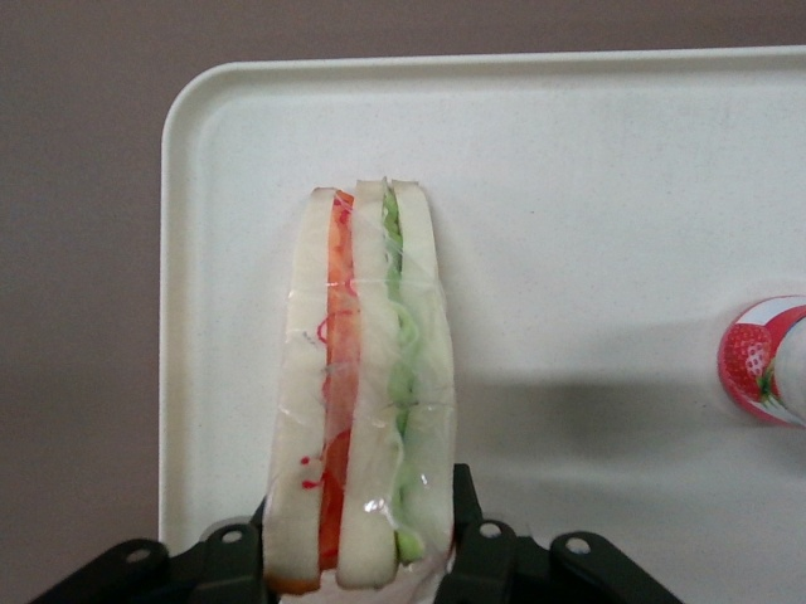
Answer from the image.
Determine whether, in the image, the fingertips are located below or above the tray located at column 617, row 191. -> below
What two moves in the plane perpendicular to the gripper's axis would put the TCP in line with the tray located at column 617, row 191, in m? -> 0.098 to the right; 0.093 up
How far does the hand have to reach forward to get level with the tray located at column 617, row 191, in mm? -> 49
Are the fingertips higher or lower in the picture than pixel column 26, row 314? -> lower
